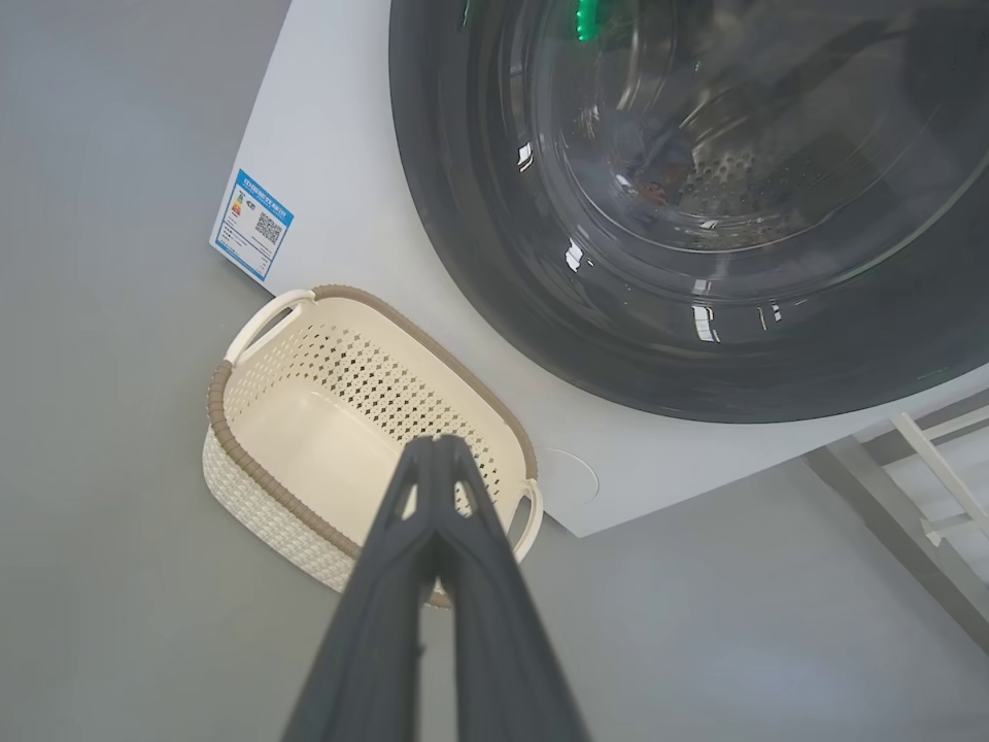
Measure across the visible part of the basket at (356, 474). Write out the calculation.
Physical size ≈ 24.1 cm
Edges: (289, 560), (451, 356)
Size in the image = √((451 − 289)² + (560 − 356)²) = 260 px
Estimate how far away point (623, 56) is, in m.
0.36
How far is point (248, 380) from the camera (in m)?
0.46
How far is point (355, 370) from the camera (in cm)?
54.6
